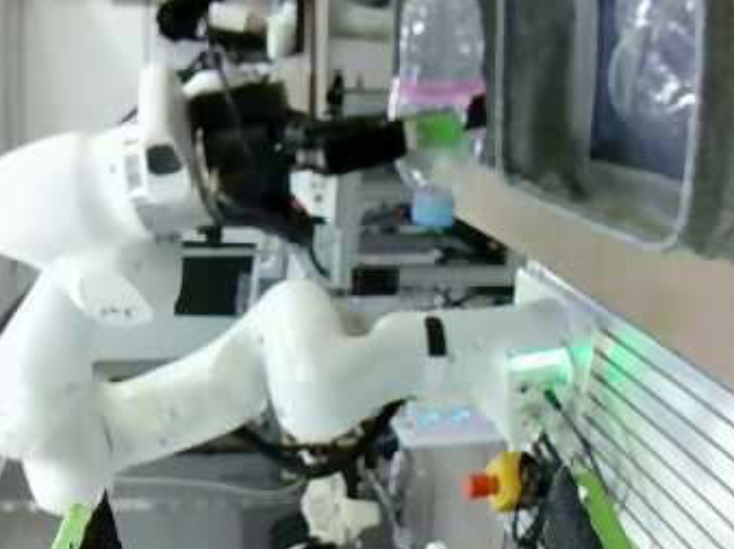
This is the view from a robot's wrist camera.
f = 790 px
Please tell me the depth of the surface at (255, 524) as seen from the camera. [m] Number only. 4.337
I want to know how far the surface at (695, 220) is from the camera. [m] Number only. 0.439
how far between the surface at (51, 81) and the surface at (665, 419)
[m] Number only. 5.672
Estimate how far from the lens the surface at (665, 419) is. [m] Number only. 0.803
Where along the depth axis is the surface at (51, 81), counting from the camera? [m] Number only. 5.533
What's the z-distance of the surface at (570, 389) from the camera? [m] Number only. 1.005
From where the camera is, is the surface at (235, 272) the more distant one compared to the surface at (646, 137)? Yep.
